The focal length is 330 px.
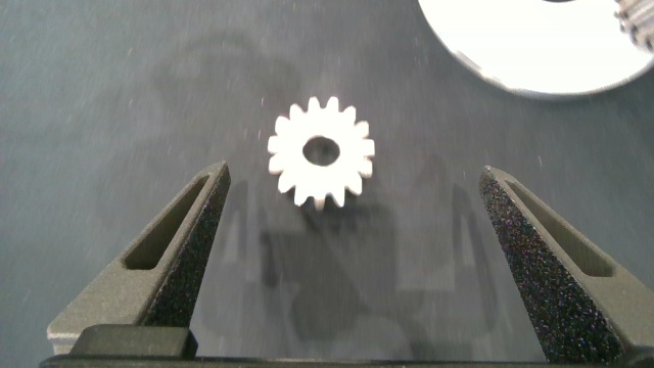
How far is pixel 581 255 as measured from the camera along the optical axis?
86mm

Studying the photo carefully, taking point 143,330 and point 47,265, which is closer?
point 143,330

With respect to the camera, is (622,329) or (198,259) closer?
(622,329)

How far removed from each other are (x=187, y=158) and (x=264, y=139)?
36 mm

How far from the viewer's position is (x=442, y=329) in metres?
0.149

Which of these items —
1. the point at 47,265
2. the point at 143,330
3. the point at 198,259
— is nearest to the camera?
the point at 143,330

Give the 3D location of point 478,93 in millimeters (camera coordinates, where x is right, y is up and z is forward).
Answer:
(76, 45, 165)

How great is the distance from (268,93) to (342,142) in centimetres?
5.2

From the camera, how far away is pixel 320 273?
14.9 cm

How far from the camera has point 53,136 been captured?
151 mm

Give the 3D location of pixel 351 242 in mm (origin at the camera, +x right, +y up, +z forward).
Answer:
(11, -27, 152)

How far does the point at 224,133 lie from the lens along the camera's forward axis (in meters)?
0.155

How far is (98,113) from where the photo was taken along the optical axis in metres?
0.154

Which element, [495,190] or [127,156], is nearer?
[495,190]

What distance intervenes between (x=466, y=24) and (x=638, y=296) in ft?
0.455

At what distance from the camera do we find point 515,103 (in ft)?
0.542

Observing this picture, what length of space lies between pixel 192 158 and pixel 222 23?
69 mm

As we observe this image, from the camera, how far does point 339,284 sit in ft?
0.490

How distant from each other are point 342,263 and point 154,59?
132mm

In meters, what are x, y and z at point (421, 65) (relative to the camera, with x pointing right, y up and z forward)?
(0.047, 0.059, 0.165)

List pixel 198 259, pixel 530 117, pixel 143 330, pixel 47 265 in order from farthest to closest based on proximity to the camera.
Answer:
pixel 530 117
pixel 47 265
pixel 198 259
pixel 143 330

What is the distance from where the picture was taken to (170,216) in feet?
0.311

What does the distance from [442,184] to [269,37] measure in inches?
4.37
